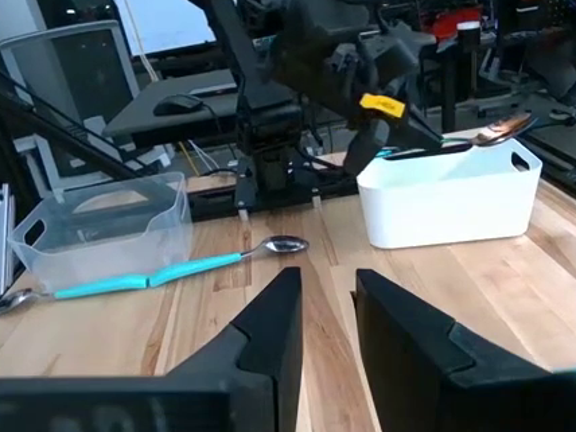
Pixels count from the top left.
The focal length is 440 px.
[request] Does the surface at (307, 74) or the surface at (41, 285) sit farther from the camera?
[reply] In this photo, of the surface at (307, 74) and the surface at (41, 285), the more distant one is the surface at (41, 285).
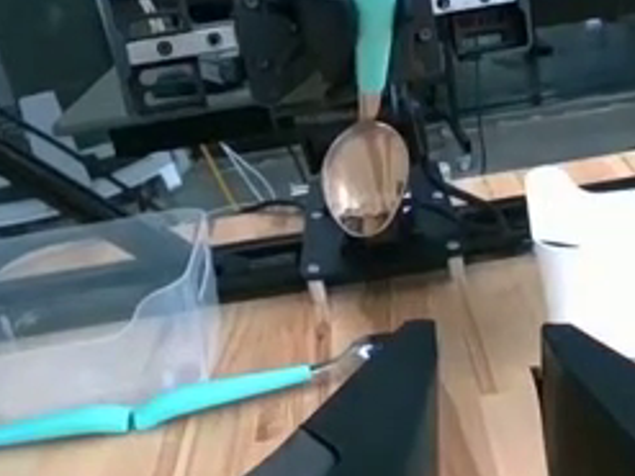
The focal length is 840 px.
[request] Does the surface at (392, 446) or the surface at (525, 32) sit farther from the camera?
[reply] In this photo, of the surface at (392, 446) and the surface at (525, 32), the more distant one is the surface at (525, 32).
